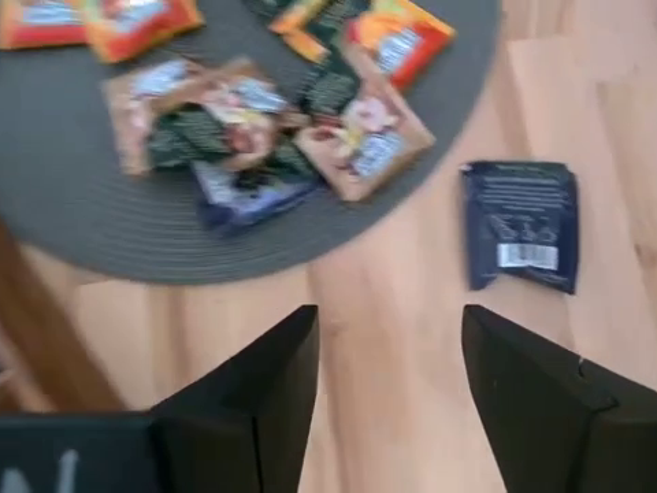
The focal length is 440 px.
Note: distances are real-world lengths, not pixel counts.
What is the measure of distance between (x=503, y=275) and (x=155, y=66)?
23.2 centimetres

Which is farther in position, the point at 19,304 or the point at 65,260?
the point at 65,260

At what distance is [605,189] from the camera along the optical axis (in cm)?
24.5

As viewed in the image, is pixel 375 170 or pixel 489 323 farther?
pixel 375 170

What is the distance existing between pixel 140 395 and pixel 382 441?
135mm

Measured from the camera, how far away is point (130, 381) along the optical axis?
249 millimetres

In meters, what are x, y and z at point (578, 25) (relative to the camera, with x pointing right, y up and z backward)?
(0.151, 0.134, -0.260)

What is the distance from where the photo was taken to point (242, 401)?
6.2cm

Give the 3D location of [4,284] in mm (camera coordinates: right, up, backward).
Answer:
(-165, -19, -233)

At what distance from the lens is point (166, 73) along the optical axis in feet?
0.849

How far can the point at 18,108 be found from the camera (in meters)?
0.275

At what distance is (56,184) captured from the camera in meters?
0.267

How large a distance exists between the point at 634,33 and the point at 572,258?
14.9 centimetres

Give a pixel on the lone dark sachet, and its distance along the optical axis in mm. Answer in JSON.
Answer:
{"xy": [522, 225], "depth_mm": 230}

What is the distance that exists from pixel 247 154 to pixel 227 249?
57 millimetres

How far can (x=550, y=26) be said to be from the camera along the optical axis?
0.855 feet

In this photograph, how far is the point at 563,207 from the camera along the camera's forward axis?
0.764 feet

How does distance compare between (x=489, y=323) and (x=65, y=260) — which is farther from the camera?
(x=65, y=260)
